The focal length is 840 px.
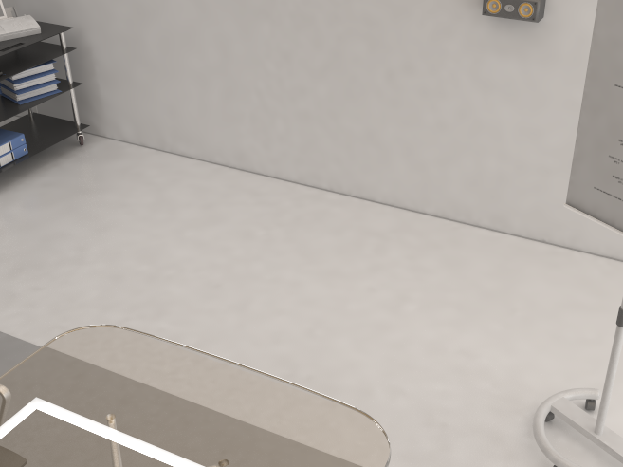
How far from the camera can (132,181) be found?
5.69m

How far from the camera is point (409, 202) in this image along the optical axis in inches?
207

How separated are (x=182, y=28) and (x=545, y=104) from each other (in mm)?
2403

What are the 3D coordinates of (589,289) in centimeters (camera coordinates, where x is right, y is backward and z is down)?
(150, -450, 30)

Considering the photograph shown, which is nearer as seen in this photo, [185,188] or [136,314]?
[136,314]

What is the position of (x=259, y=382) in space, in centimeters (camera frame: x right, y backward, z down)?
(-17, -281, 50)

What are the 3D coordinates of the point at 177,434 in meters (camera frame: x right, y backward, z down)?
(-0.41, -2.61, 0.62)

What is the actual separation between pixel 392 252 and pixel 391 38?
1.22 m

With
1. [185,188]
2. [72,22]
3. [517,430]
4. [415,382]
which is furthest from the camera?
[72,22]

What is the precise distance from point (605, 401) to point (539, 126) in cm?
181

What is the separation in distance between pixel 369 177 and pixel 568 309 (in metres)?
1.58

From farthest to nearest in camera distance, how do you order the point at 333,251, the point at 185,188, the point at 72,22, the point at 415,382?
the point at 72,22 → the point at 185,188 → the point at 333,251 → the point at 415,382

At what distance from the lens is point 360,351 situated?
4082 millimetres

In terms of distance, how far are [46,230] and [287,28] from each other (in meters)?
1.91

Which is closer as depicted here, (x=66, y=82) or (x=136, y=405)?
(x=136, y=405)

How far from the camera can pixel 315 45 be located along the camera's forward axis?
507 cm

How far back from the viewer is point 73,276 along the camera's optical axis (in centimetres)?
471

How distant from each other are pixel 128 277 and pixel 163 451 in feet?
7.38

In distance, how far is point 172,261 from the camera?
4823mm

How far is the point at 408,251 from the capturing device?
4.87 meters

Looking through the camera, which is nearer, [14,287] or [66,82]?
[14,287]

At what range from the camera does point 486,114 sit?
4.73m

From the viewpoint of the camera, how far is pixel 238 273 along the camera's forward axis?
15.4 feet
